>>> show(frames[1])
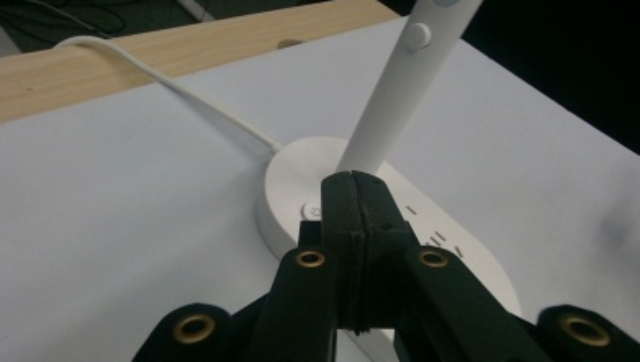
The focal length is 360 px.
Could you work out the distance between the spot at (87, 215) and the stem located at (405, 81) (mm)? Close to 186 mm.
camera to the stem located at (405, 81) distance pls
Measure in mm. 152 mm.
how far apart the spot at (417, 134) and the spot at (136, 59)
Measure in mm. Roughly 258 mm in a straight line.
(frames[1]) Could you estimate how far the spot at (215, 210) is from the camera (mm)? Approximately 225 mm.
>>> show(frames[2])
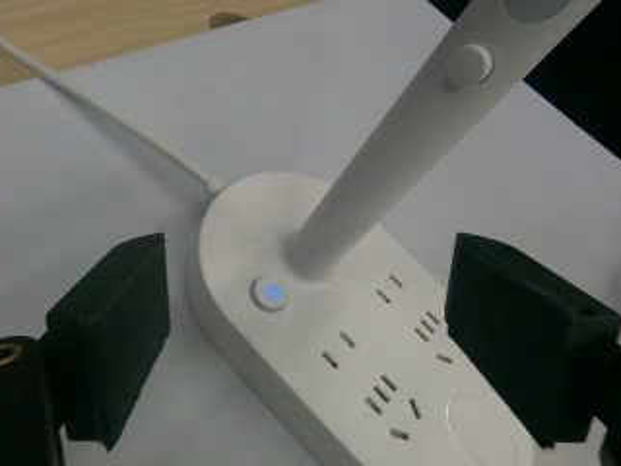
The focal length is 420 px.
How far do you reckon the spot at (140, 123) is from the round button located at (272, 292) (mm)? Roughly 131 mm.
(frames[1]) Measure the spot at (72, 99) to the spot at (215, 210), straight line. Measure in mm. 159 mm or so.
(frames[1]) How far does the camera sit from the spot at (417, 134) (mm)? About 338 mm from the camera.
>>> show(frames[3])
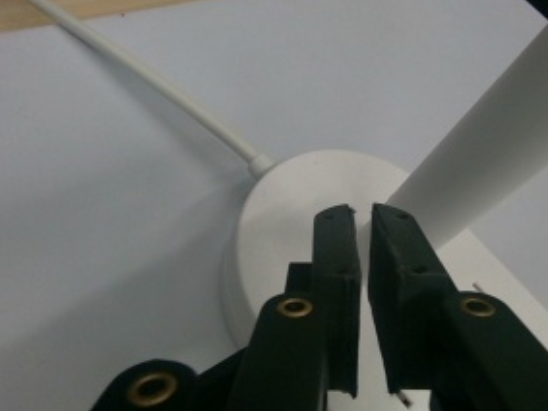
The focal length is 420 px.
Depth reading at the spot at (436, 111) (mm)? Roughly 261 mm.
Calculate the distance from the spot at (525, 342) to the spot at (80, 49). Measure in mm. Just about 211 mm.
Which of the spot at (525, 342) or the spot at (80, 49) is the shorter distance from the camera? The spot at (525, 342) sits closer.
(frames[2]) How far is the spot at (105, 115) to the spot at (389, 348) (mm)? Just about 185 mm.
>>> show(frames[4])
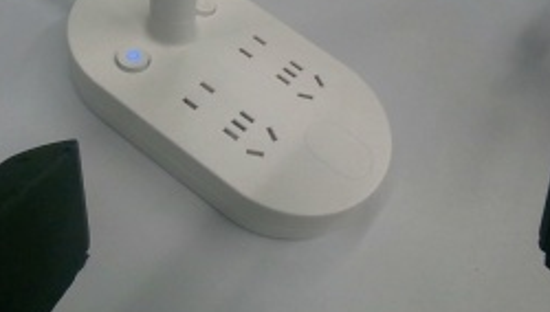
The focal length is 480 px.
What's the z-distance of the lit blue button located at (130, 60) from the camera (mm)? Maybe 222 mm.
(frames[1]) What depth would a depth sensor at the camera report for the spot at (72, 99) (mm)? Depth: 274 mm.
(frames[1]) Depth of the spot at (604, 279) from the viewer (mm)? Close to 287 mm.
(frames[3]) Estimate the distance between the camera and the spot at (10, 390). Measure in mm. It's roughly 127 mm from the lens.
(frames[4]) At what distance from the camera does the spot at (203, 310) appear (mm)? I'd estimate 209 mm.
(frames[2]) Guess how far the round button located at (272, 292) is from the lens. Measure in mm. Roughly 173 mm.
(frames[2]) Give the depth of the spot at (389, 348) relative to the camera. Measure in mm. Somewhere near 185 mm.
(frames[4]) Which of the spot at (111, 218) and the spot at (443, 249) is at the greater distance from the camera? Farther: the spot at (443, 249)
